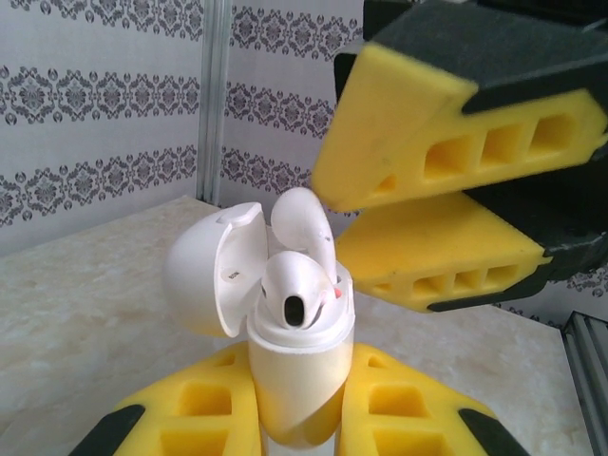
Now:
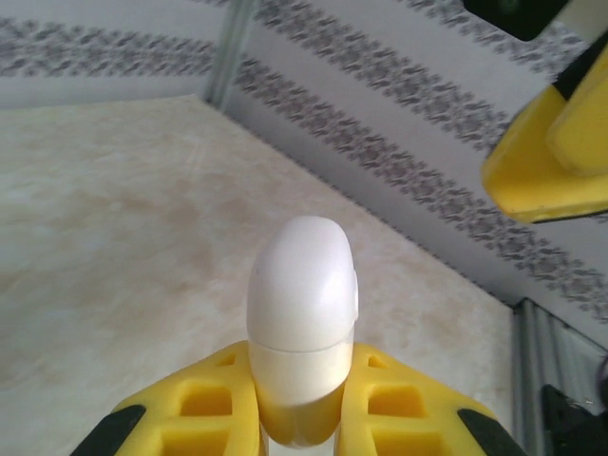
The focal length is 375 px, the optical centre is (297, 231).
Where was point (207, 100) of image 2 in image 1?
[200, 197]
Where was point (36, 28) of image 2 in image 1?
[26, 178]
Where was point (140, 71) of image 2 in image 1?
[130, 188]
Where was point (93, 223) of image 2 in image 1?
[90, 345]
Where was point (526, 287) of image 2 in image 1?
[572, 301]
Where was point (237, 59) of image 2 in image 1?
[219, 153]
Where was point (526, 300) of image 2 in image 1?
[575, 314]
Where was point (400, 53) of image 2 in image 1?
hidden
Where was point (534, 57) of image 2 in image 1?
hidden
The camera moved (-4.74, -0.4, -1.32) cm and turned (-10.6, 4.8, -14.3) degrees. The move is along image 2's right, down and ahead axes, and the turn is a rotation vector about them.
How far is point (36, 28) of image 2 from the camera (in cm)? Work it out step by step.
Same point in image 1: (26, 178)
Lens distortion: small
With the camera's turn undone = (26, 178) rotated by (10.6, -4.8, 14.3) degrees = (-11, 18)
Disparity in x = -11 − 36 = -47 px
Pixels from centre = -11 − 297 = -308 px
Depth = (focal length × move right − pixels from centre × move ahead) / disparity = (375 × (-4.74) − (-308) × (-1.32)) / (-47) = (-1777.5 − 406.56) / (-47) = -2184.06 / (-47) = 46.5 cm
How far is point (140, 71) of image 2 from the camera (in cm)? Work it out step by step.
Same point in image 1: (130, 188)
Lens distortion: small
With the camera's turn undone = (130, 188) rotated by (10.6, -4.8, 14.3) degrees = (108, 64)
Disparity in x = 108 − 140 = -32 px
Pixels from centre = 108 − 297 = -189 px
Depth = (focal length × move right − pixels from centre × move ahead) / disparity = (375 × (-4.74) − (-189) × (-1.32)) / (-32) = (-1777.5 − 249.48) / (-32) = -2026.98 / (-32) = 63.3 cm
